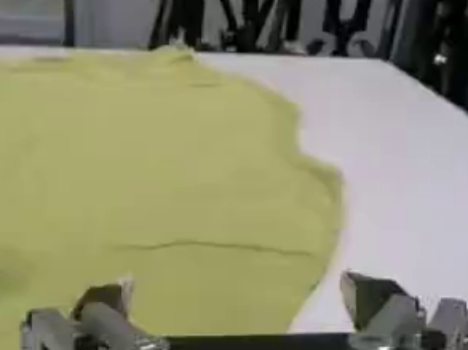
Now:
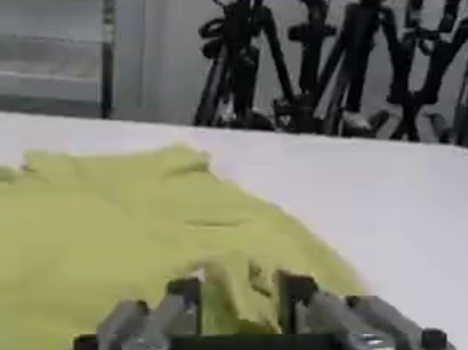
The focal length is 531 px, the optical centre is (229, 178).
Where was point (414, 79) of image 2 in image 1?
[345, 8]
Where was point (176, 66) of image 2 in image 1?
[124, 3]
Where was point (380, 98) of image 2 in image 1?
[315, 27]
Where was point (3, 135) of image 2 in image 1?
[4, 62]
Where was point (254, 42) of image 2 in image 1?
out of view
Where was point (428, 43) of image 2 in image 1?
out of view
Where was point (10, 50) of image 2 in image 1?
out of view
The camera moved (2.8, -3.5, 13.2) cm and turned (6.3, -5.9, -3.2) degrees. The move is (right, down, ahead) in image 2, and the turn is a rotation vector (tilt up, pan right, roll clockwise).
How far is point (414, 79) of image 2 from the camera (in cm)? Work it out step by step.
In image 1: (345, 8)
Lens distortion: small
With the camera's turn undone = (345, 8) rotated by (-6.3, 5.9, 3.2) degrees = (407, 75)
Shift in x = 407 - 414 = -7 px, too small to triangulate
Estimated depth ≈ 147.6 cm
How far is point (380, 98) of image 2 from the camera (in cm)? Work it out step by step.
In image 1: (315, 27)
Lens distortion: small
With the camera's turn undone = (315, 27) rotated by (-6.3, 5.9, 3.2) degrees = (376, 92)
Shift in y = 92 - 98 = -6 px, too small to triangulate
Estimated depth ≈ 135.3 cm
